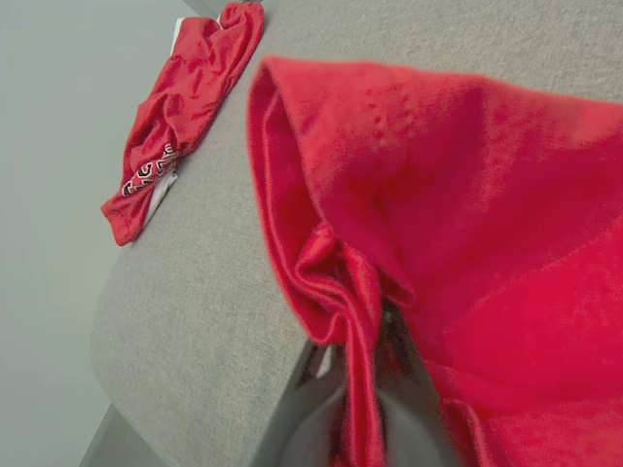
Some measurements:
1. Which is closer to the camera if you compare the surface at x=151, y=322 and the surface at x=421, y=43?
The surface at x=421, y=43, by the look of it.
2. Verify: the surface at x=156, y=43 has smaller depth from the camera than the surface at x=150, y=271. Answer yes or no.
no
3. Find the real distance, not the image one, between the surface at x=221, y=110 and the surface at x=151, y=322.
Looks like 8.7 in.
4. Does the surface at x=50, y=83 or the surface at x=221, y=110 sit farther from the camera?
The surface at x=50, y=83, it's more distant.
